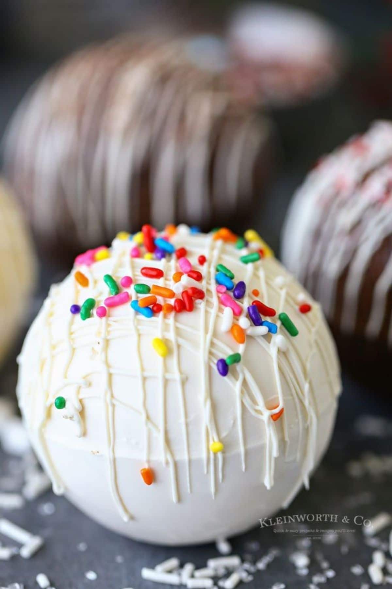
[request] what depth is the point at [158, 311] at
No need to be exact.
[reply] Close to 22 cm.
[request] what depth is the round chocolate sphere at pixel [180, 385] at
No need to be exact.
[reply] Close to 22 cm.
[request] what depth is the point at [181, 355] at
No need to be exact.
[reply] Close to 22 cm.
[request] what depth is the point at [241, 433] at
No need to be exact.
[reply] Close to 22 cm.
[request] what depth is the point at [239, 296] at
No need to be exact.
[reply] Close to 23 cm.
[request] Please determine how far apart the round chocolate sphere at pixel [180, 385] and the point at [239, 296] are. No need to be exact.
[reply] Close to 2 cm.
